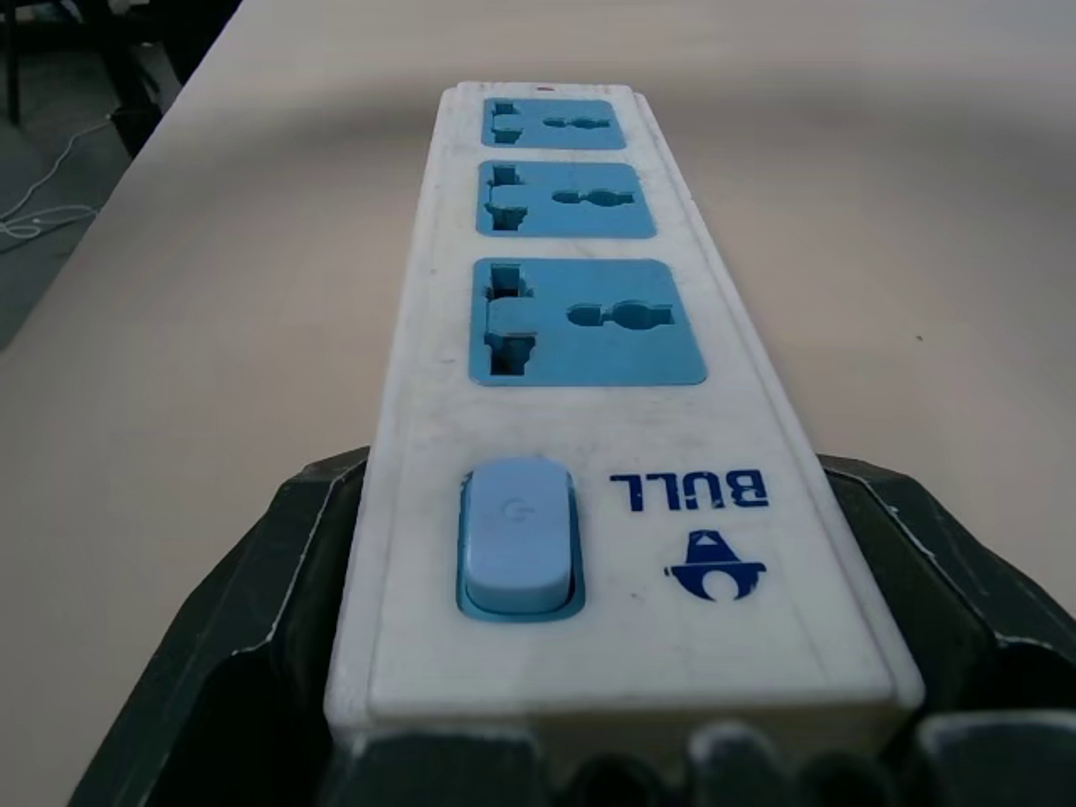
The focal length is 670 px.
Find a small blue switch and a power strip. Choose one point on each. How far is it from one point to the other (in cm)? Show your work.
Small blue switch: at (516, 496), depth ≈ 6.8 cm
Power strip: at (607, 559), depth ≈ 6.6 cm
Offset across the image ≈ 1.1 cm
Depth offset = 6.8 − 6.6 = 0.2 cm
Total distance = √(offset across the image² + depth offset²) = √(1.1² + 0.2²) = 1.1 cm
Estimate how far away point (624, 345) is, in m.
0.090
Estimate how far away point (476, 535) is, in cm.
6.5
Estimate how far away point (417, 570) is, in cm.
6.5
